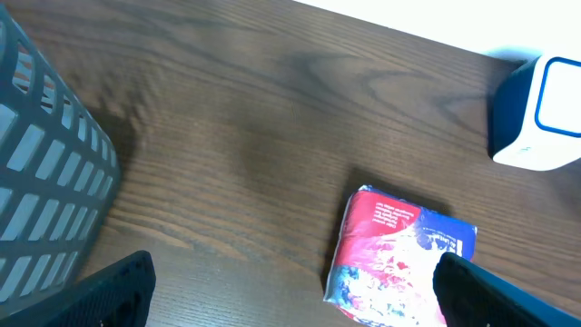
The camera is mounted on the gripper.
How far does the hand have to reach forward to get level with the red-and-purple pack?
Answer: 15.3 centimetres
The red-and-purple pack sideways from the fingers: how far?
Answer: 10.0 centimetres right
